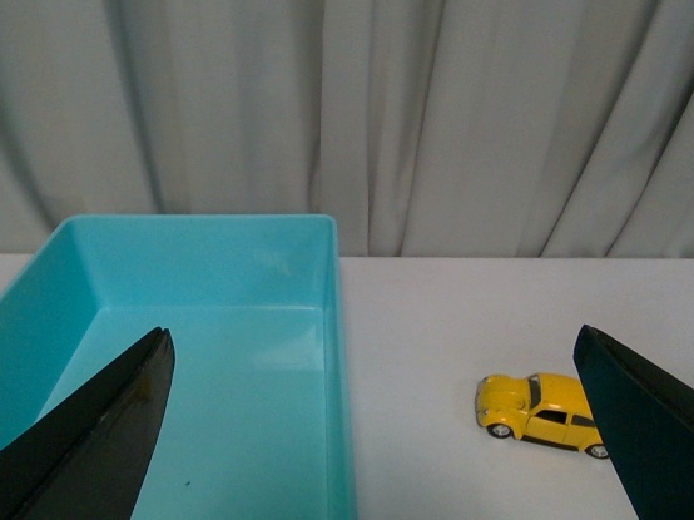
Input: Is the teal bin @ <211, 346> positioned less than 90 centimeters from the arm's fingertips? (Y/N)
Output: Y
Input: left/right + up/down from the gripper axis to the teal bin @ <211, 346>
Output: left by 10.6 centimeters, then down by 24.4 centimeters
